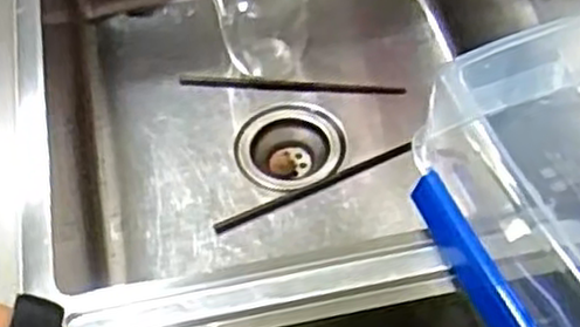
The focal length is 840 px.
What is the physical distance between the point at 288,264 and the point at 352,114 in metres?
0.335

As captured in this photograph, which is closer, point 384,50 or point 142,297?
point 142,297

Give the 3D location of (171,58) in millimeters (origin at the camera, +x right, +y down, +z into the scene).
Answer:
(-132, -116, 941)

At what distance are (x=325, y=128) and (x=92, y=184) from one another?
0.241 meters

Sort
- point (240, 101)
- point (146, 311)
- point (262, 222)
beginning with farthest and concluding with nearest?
1. point (240, 101)
2. point (262, 222)
3. point (146, 311)

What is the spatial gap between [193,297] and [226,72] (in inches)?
16.06

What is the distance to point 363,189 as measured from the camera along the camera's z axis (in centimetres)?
82.2

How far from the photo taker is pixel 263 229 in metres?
0.797

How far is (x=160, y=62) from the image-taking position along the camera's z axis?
3.069 ft

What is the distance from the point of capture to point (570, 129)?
0.634 meters

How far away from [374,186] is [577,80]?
256 mm

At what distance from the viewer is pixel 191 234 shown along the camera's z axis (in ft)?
2.610

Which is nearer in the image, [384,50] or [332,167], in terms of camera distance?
[332,167]

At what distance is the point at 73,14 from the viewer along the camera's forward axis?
3.135ft

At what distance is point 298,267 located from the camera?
0.557 metres

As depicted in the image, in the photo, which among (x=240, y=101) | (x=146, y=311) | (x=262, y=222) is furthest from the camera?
(x=240, y=101)

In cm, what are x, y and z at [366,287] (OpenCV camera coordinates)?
(5.0, 8.1, 54.4)

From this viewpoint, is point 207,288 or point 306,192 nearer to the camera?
point 207,288

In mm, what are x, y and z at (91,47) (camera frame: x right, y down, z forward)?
(-222, -129, 949)

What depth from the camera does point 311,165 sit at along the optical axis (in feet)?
2.824

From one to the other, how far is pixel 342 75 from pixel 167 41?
20.4 centimetres

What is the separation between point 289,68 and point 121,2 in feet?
0.705

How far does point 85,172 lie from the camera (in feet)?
2.776
